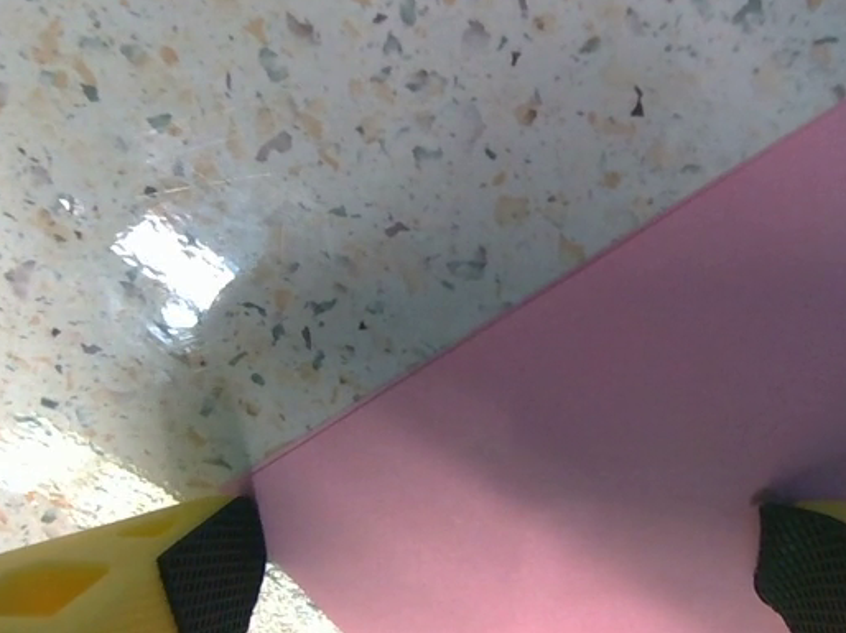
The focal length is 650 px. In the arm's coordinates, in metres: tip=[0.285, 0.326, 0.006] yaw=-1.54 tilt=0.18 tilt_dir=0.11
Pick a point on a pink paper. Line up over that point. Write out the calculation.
Pink paper: pixel (529, 510)
Where the gripper would land: (520, 526)
Offset right in the image ≈ 0.001 m
Offset up in the image ≈ 0.004 m
Image right, in the arm's axes = (cos(yaw), sin(yaw)) = (cos(-1.54), sin(-1.54)) = (0.031, -1.000)
Image up, in the arm's axes = (-sin(yaw), cos(yaw)) = (1.000, 0.031)
Move = offset right × image right + offset up × image up = 0.001 × (0.031, -1.000) + 0.004 × (1.000, 0.031) = (0.004, -0.001) m
New position = tip + move = (0.285, 0.326) + (0.004, -0.001) = (0.289, 0.325) m
Length of the move = √(0.004² + (-0.001)²) = 0.004 m
Lined up to begin with (within 0.02 m)? 0.004 < 0.02, so yes
